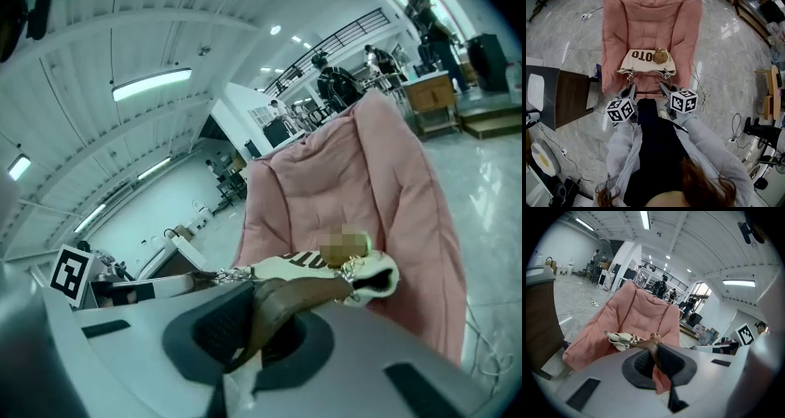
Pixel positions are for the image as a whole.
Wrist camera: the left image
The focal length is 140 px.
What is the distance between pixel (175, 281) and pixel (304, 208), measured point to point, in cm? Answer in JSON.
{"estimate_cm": 50.0}
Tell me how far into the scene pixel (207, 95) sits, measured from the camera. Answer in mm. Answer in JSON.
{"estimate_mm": 2717}
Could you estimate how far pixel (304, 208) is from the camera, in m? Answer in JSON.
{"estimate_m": 0.550}
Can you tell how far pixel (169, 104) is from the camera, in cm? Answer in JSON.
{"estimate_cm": 217.6}
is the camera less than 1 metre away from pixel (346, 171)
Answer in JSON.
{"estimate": true}
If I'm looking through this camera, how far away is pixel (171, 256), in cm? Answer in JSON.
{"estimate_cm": 61.2}
